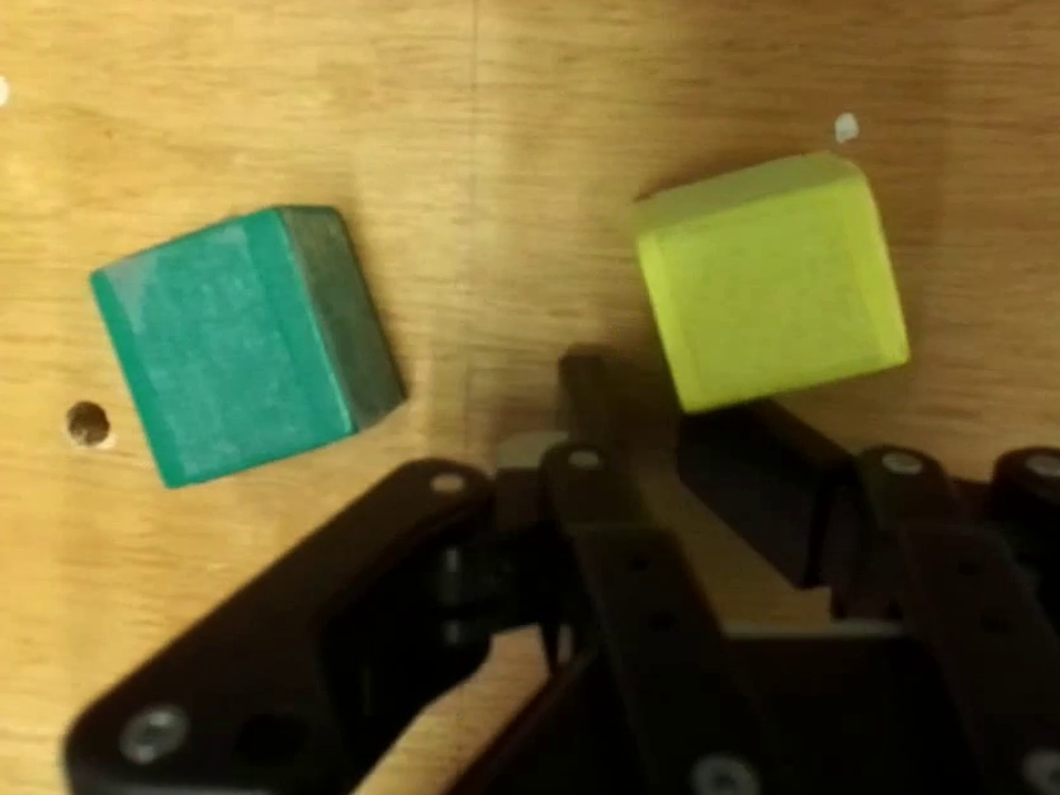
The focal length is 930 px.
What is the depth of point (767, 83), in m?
0.160
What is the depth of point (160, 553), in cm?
19.3
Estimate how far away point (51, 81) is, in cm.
18.3
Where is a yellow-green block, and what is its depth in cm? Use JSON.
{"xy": [777, 288], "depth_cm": 13.5}
